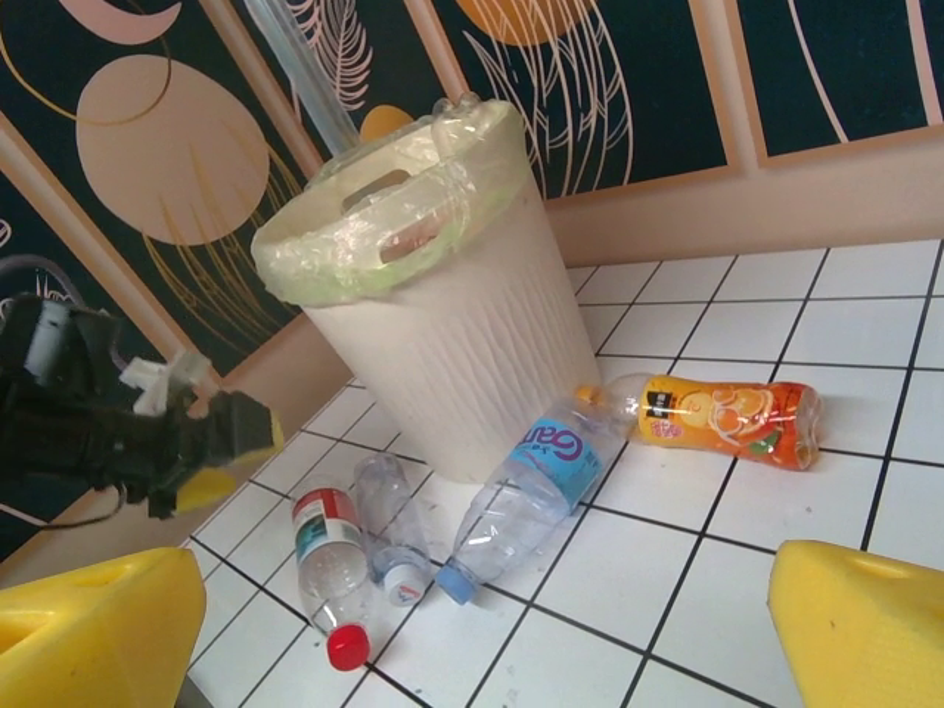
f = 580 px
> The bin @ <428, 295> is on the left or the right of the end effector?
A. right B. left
B
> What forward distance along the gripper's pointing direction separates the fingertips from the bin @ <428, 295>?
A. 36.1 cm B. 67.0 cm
A
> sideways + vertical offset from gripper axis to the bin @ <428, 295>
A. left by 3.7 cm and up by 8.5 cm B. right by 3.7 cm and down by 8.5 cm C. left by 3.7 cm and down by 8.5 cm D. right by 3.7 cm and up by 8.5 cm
C
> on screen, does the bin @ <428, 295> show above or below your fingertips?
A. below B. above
B
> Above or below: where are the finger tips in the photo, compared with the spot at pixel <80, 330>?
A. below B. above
A
